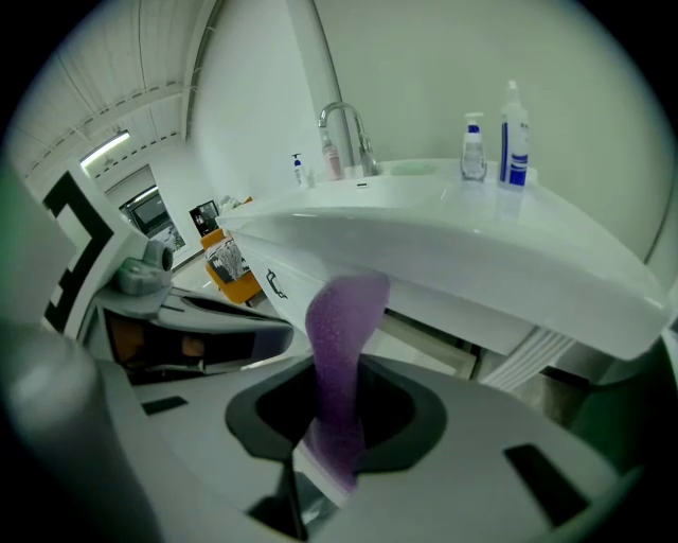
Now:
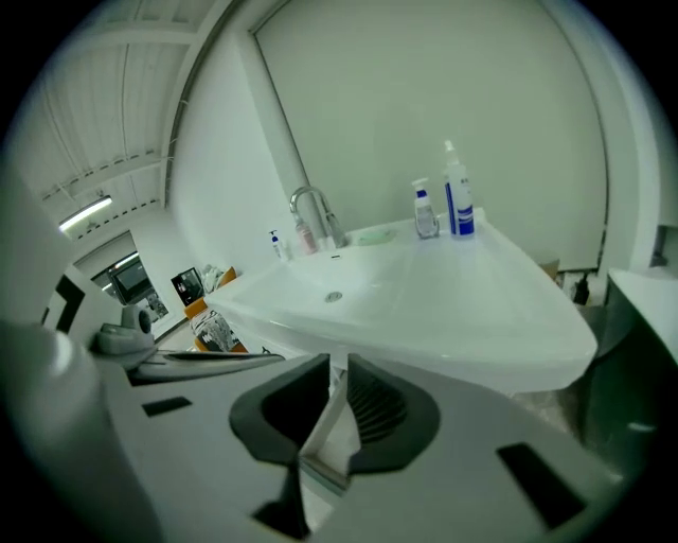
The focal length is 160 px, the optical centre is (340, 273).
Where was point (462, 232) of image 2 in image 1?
[512, 181]
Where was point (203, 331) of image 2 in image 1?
[215, 256]
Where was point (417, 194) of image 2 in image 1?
[469, 129]
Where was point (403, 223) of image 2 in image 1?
[445, 161]
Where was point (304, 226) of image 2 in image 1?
[331, 149]
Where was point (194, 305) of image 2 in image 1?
[210, 236]
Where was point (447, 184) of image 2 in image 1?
[505, 123]
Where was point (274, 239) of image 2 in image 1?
[297, 163]
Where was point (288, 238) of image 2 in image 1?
[312, 166]
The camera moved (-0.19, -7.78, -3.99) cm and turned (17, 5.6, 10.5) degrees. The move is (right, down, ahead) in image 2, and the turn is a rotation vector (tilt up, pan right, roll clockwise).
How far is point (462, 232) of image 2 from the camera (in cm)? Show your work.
In image 1: (512, 181)
Lens distortion: too large to triangulate
Depth by eye ≈ 34.7 cm
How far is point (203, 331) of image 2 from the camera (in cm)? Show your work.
In image 1: (215, 256)
Lens distortion: too large to triangulate
Depth by eye ≈ 82.9 cm
